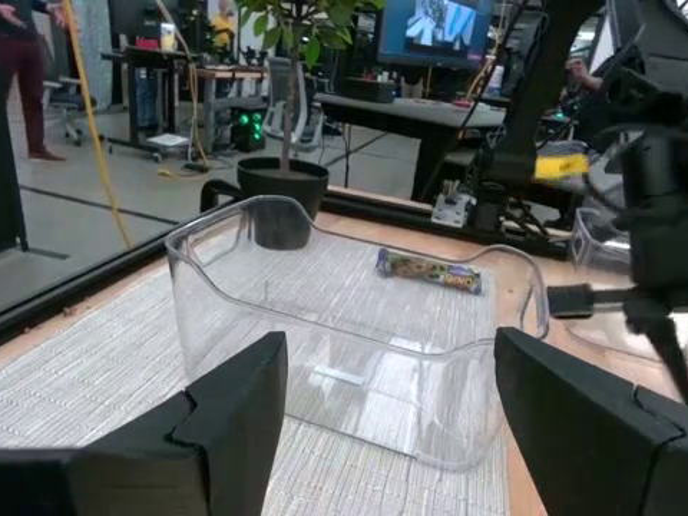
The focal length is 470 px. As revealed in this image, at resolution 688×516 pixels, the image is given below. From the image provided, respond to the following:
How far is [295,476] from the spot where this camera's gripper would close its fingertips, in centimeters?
21.1

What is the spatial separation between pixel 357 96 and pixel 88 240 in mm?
2043

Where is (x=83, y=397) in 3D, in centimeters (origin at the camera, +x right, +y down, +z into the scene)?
(-18.2, 9.8, 32.2)

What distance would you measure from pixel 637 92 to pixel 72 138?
5.126 meters

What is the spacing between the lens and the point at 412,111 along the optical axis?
48.35 inches

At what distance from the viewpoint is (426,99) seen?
56.80 inches

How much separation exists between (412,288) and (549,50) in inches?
13.43

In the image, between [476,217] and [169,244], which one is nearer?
[169,244]

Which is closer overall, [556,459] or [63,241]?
[556,459]

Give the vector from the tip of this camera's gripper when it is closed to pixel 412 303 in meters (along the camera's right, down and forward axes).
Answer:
(0.065, 0.030, 0.402)

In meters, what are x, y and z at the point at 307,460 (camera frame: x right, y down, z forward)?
(-0.023, 0.130, 0.295)

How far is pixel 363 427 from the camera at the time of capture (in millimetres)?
311

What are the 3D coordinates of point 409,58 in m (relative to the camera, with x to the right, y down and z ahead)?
(0.177, -0.541, 1.256)

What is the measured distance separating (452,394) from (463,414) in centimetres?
1.8

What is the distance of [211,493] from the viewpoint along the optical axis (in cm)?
6.2

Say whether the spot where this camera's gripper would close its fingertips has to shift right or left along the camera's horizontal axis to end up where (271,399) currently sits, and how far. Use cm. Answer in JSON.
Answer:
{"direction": "left", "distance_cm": 2.4}

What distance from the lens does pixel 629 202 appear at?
339 mm

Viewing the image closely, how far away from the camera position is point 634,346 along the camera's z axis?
1.549 feet

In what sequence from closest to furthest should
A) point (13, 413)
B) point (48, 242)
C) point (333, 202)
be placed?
point (13, 413) → point (333, 202) → point (48, 242)

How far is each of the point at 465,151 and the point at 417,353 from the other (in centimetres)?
98.6

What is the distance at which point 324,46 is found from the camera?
1.856 ft

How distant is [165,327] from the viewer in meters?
0.408

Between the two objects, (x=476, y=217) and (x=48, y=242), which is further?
(x=48, y=242)

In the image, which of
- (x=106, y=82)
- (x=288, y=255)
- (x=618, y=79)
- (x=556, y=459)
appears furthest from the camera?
(x=106, y=82)

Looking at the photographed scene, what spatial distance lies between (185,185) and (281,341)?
395.3cm

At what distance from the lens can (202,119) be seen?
4.765 m

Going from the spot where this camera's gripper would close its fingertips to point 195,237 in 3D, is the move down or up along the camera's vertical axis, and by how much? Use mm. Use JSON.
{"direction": "up", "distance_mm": 37}
